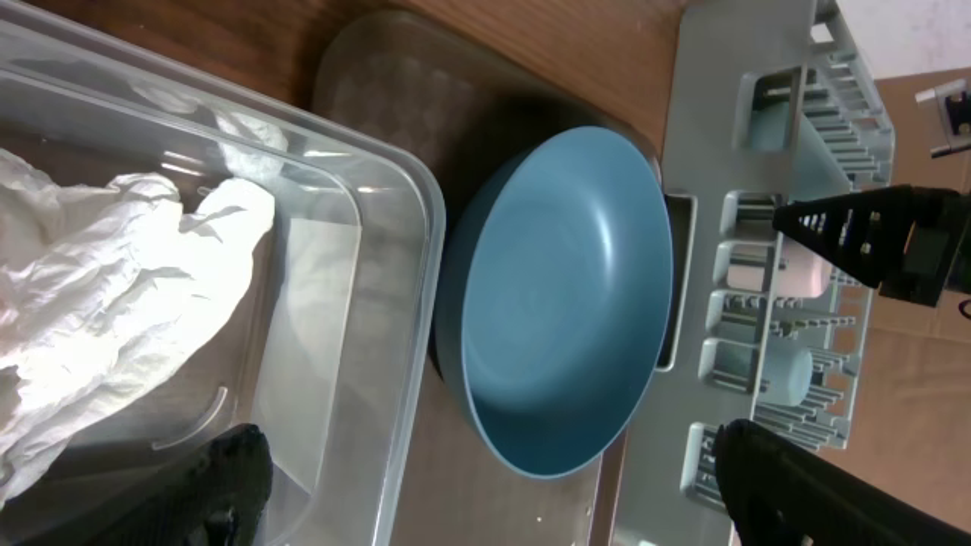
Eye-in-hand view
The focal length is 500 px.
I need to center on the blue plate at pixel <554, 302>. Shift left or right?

Right.

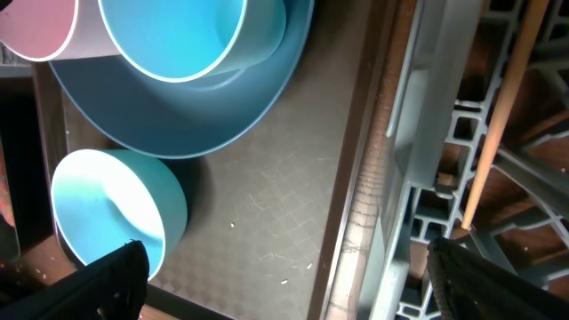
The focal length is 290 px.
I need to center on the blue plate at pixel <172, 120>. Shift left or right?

Left.

